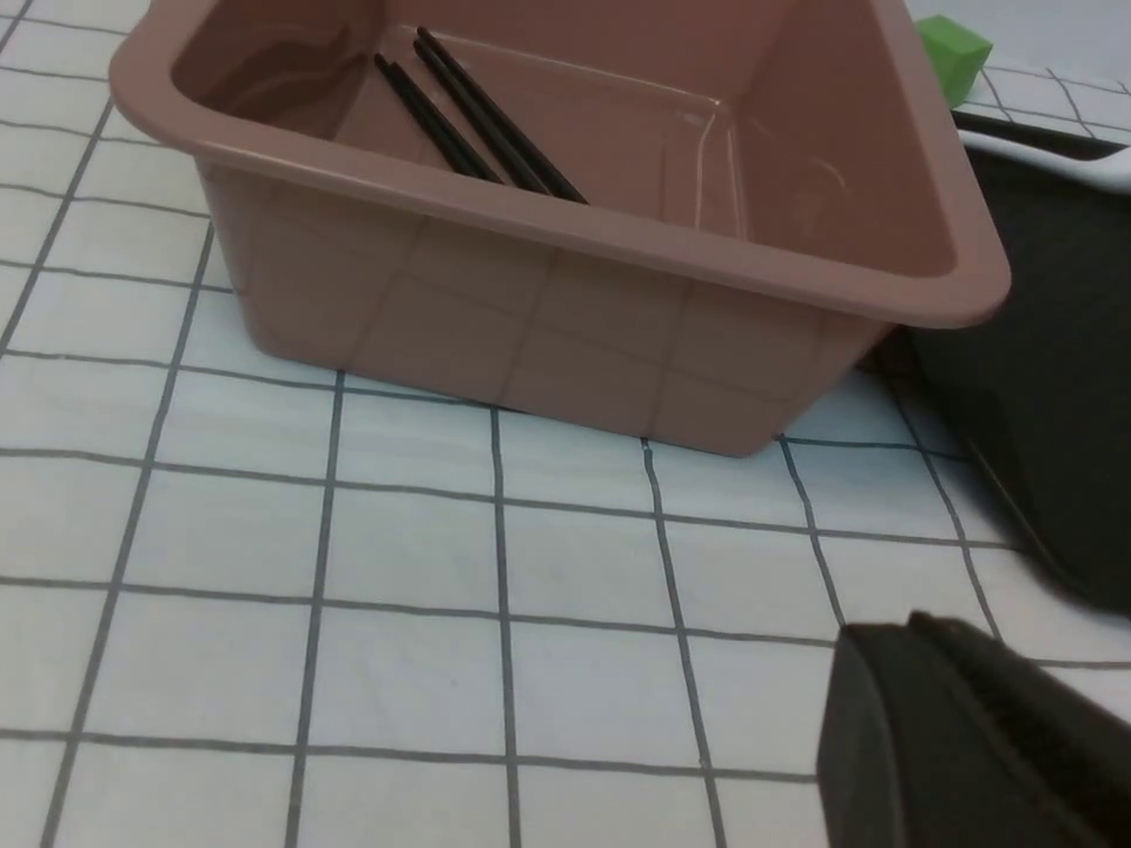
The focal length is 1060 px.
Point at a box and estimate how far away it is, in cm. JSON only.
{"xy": [560, 319], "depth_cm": 28.1}
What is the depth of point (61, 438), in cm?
28.4
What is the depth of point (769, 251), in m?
0.253
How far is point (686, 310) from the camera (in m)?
0.270
